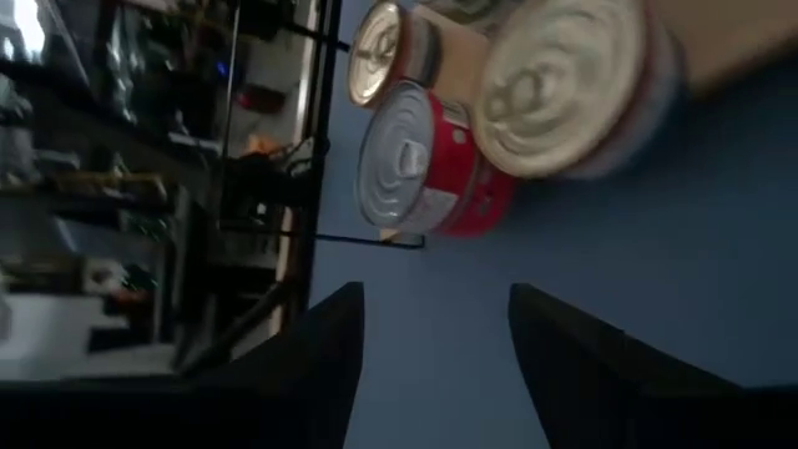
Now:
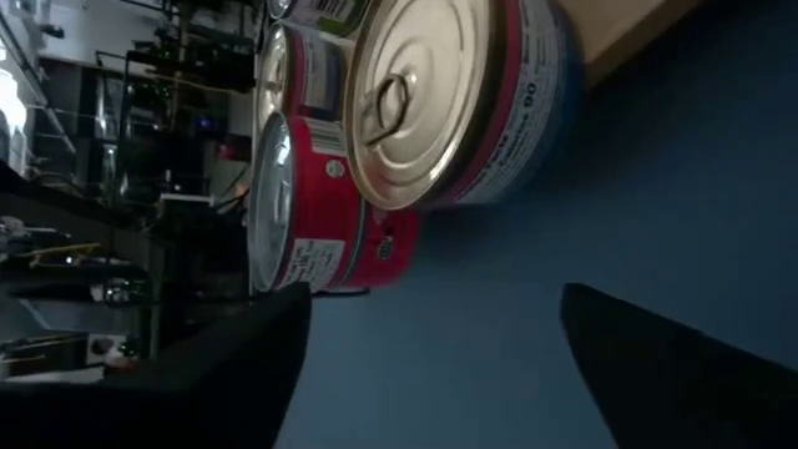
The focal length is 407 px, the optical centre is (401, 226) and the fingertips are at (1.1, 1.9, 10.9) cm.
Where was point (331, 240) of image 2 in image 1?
[449, 193]
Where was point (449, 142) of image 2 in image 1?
[579, 130]
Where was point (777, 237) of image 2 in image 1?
out of view
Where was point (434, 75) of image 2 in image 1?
[570, 76]
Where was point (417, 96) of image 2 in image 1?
[551, 91]
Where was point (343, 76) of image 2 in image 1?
[439, 56]
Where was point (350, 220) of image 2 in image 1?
[465, 179]
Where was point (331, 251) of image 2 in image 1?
[446, 202]
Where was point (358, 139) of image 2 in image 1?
[483, 115]
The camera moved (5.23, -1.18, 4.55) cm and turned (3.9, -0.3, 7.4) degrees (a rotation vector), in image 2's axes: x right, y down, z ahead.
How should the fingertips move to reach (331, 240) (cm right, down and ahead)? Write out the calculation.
Same point in image 1: (449, 193)
Lens distortion: small
Without the rotation = (449, 193) rotated by (-3.9, 0.3, -7.4) degrees = (448, 215)
Shift in x = 448 - 331 = 117 px
Pixels from centre = 448 - 401 = 47 px
Depth = (focal length × move right - pixels from centre × move ahead) / shift = (407 × 5.23 - 47 × 4.55) / 117 = (2128.61 - 213.85) / 117 = 1914.76 / 117 = 16.4 cm
Right of the camera = (x - centre x) × depth / focal length = (331 - 401) × 16.4 / 407 = -2.8 cm
Down from the camera = (y - centre y) × depth / focal length = (240 - 226) × 16.4 / 407 = 0.6 cm
Offset = (right, down, depth) - fingertips = (-2.8, 0.6, 16.4) - (1.1, 1.9, 10.9) = (-3.9, -1.3, 5.5) cm
Between the fingers? no
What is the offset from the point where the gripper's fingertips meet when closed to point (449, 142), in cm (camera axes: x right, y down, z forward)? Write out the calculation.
Same point in image 1: (579, 130)
Lens distortion: small
Without the rotation = (579, 130) rotated by (-3.9, 0.3, -7.4) degrees = (567, 137)
Shift in x = 567 - 449 = 118 px
Pixels from centre = 567 - 401 = 166 px
Depth = (focal length × move right - pixels from centre × move ahead) / shift = (407 × 5.23 - 166 × 4.55) / 118 = (2128.61 - 755.3) / 118 = 1373.31 / 118 = 11.6 cm
Right of the camera = (x - centre x) × depth / focal length = (449 - 401) × 11.6 / 407 = 1.4 cm
Down from the camera = (y - centre y) × depth / focal length = (142 - 226) × 11.6 / 407 = -2.4 cm
Offset = (right, down, depth) - fingertips = (1.4, -2.4, 11.6) - (1.1, 1.9, 10.9) = (0.3, -4.3, 0.7) cm
Between the fingers? no
